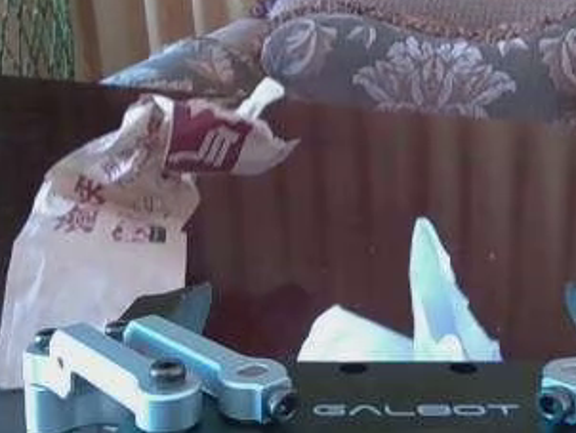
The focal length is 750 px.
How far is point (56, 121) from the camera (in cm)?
55.1
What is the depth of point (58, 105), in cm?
58.8
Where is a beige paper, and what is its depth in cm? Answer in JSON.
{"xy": [117, 206], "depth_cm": 33.0}
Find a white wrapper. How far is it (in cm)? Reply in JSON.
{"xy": [437, 306], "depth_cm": 23.6}
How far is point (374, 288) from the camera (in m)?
0.32
